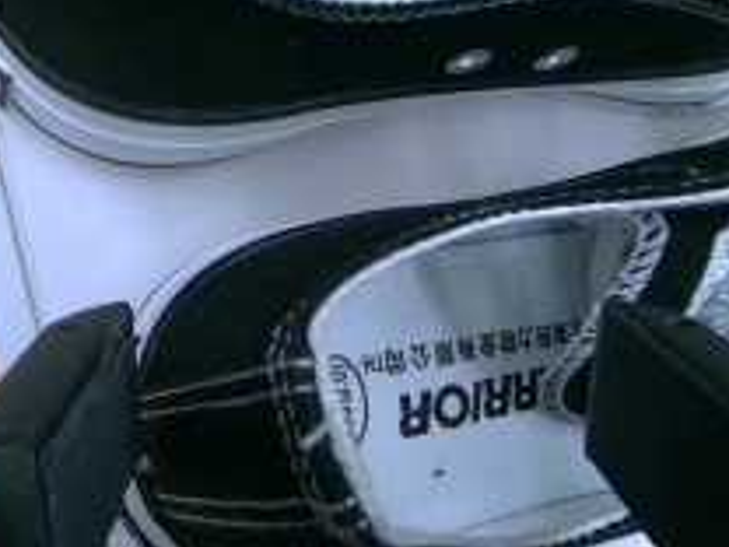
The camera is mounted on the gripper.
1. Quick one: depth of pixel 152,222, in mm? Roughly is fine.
153
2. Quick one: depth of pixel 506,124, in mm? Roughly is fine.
188
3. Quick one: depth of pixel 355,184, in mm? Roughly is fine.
171
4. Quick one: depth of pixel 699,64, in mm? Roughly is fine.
168
